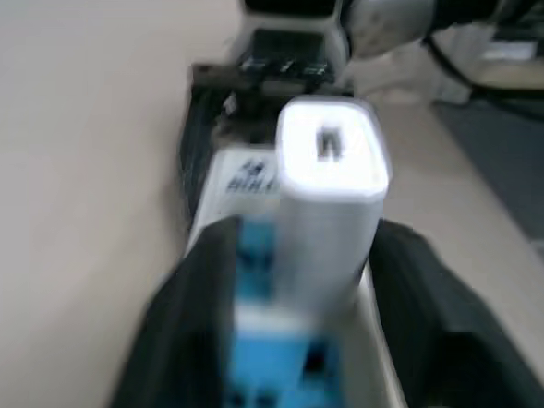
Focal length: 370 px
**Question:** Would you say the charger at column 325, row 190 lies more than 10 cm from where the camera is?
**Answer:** No

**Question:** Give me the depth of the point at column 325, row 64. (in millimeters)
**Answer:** About 170 mm

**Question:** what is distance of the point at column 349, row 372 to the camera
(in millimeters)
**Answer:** About 89 mm

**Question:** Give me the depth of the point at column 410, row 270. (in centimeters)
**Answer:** About 7.6 cm

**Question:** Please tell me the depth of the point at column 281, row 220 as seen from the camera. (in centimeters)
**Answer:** About 7.8 cm

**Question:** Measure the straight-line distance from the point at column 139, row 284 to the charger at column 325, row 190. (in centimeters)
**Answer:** About 10.0 cm

